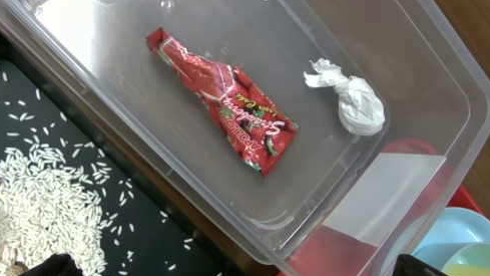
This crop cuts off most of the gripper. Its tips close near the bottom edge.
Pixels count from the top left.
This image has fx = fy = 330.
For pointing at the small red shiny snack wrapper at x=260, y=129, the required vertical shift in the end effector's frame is down.
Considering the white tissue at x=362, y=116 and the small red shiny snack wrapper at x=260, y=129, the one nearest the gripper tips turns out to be the small red shiny snack wrapper.
